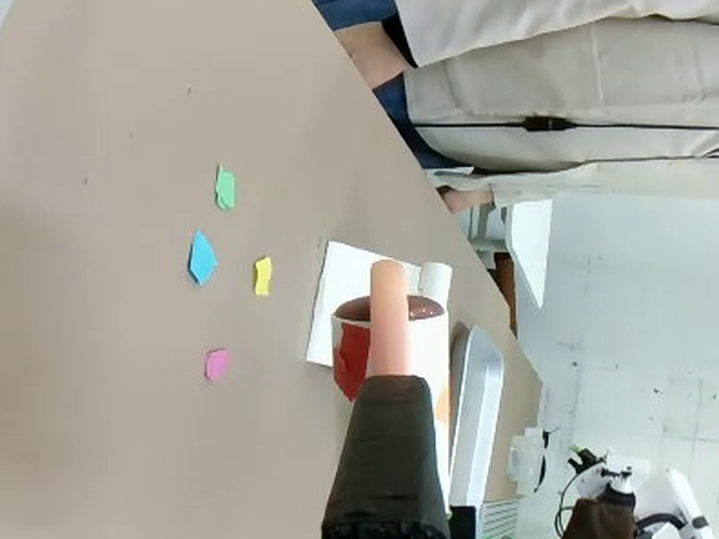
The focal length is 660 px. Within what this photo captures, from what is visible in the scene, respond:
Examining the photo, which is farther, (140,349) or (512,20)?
(512,20)

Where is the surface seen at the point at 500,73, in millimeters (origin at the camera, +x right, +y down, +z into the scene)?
(170, -239, 765)

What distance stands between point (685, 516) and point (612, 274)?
294.8cm

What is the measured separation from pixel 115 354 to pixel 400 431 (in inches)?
9.34

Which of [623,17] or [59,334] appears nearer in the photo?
[59,334]

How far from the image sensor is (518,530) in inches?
119.59

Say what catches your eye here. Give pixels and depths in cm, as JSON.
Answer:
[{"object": "black-sleeved handle", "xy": [389, 485], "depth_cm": 10.4}]

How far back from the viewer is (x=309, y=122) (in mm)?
505

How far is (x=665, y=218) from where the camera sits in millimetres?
3263

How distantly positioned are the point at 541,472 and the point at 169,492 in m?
3.052

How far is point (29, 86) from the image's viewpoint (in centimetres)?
26.4

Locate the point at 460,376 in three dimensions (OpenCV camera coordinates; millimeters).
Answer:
(144, 151, 923)

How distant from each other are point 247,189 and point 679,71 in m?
0.542

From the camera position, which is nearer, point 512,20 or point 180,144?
point 180,144

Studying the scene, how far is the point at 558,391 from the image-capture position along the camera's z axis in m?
3.770

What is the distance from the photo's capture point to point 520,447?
273.5 centimetres

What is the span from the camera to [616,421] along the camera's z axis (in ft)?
11.672

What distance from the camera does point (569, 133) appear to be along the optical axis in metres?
0.786
